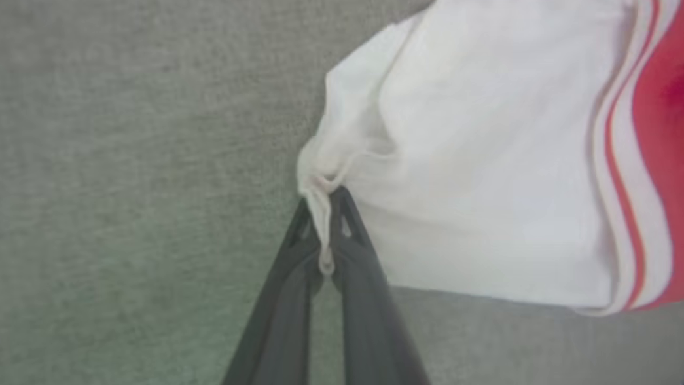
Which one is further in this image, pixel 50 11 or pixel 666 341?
pixel 666 341

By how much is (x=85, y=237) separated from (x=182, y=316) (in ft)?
0.13

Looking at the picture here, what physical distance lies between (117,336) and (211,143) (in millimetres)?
70

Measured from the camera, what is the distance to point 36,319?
10.1cm

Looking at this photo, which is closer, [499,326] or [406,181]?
[406,181]

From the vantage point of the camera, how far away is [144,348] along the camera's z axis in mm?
107

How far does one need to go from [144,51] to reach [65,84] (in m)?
0.03

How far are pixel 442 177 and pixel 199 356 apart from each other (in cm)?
10.0

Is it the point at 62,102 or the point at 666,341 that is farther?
the point at 666,341

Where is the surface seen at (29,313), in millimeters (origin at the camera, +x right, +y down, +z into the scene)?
(-100, 39, 100)

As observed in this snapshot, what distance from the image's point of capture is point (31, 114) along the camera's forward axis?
94 mm

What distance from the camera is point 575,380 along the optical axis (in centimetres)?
13.8

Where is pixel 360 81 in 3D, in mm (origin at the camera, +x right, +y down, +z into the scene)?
(6, -36, 102)

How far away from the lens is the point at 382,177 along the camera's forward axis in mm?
102

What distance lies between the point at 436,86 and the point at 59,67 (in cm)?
11.9

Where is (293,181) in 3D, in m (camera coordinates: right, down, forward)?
(-0.016, -0.004, 0.106)

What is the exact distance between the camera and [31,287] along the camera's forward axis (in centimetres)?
9.9

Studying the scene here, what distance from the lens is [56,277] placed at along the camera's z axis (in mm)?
100

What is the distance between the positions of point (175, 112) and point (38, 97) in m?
0.04

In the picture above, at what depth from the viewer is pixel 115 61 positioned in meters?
0.10

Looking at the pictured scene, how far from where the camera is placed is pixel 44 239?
98 millimetres
